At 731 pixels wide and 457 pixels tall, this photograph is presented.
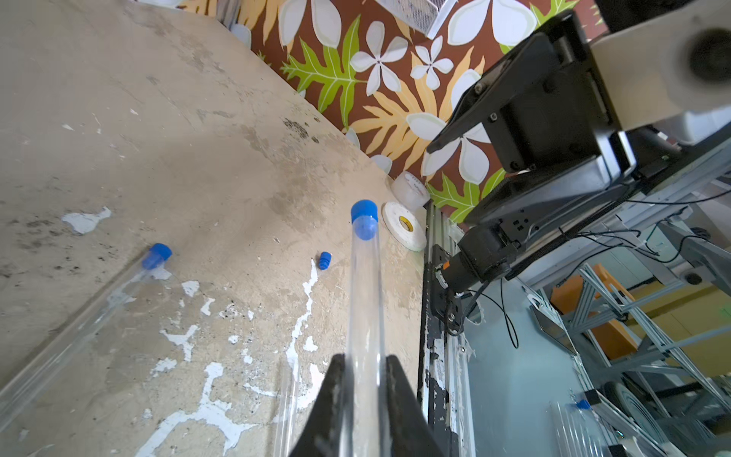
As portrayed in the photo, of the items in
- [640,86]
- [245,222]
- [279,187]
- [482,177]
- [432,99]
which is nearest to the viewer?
[640,86]

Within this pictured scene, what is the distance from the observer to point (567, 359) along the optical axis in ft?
2.268

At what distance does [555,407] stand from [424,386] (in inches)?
14.55

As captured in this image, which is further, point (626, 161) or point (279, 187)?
point (279, 187)

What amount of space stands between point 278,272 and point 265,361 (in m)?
0.094

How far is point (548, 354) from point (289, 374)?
2.231 feet

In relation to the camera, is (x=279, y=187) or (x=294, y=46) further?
(x=294, y=46)

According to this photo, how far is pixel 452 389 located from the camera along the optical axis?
1.202ft

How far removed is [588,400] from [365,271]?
810 millimetres

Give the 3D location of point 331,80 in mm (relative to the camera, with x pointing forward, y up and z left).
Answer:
(695, 368, 88)

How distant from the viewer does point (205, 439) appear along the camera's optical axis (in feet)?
0.605

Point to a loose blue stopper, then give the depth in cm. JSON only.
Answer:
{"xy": [324, 261], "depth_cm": 34.7}

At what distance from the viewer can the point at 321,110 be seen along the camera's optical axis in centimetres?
74.0

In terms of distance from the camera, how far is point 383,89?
0.671 m

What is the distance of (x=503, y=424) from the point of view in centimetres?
38.5

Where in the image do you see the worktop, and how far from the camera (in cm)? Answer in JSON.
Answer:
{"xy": [198, 158], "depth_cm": 33.3}

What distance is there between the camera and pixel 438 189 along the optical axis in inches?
29.80

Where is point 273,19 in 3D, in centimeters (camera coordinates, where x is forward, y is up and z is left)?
(66.5, 50.2, 23.5)

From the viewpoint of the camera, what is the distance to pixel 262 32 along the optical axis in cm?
68.7
